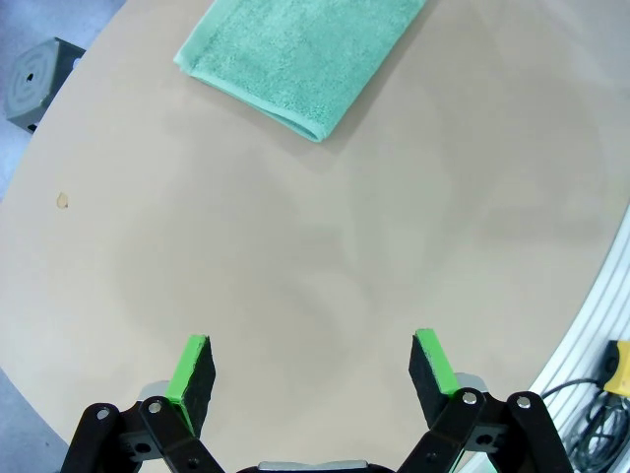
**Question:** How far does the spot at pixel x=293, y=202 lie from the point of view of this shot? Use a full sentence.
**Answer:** In camera coordinates, the spot at pixel x=293, y=202 has a depth of 299 mm.

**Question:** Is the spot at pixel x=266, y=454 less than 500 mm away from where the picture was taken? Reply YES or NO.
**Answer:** YES.

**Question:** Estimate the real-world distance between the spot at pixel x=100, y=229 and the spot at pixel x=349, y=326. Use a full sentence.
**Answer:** In the real scene, the spot at pixel x=100, y=229 and the spot at pixel x=349, y=326 are separated by 255 mm, point to point.

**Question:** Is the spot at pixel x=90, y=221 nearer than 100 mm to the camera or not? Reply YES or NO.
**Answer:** NO.

